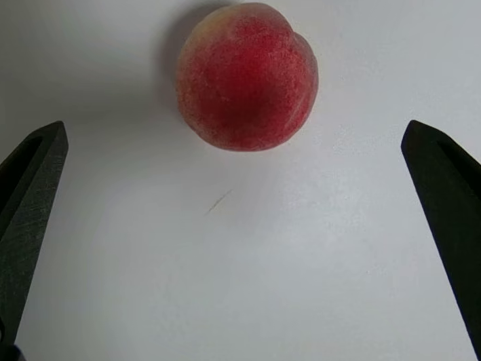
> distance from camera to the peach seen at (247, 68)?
About 19.1 cm
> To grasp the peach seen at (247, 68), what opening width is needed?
About 6.7 cm
